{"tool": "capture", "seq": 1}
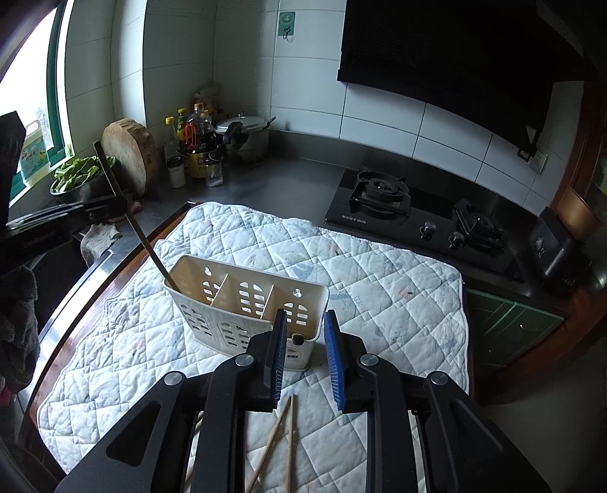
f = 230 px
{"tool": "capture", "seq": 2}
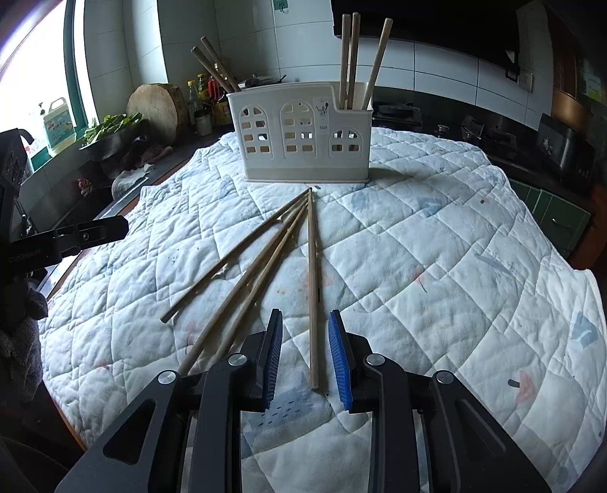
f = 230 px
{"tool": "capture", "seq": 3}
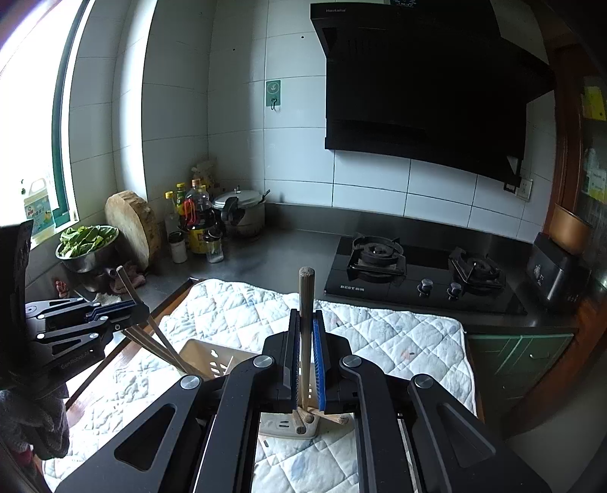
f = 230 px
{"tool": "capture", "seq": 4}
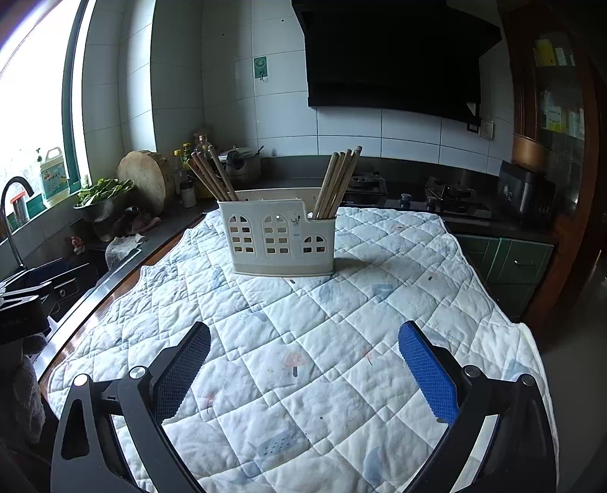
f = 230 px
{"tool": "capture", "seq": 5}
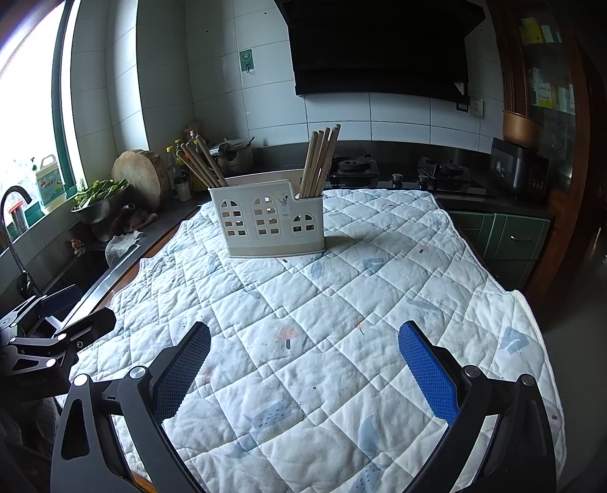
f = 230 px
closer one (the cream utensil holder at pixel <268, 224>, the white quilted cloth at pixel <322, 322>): The white quilted cloth.
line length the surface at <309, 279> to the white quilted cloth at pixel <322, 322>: 3.7 inches.
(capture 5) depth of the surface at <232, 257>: 17.4 inches.
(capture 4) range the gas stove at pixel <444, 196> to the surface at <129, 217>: 49.6 inches.
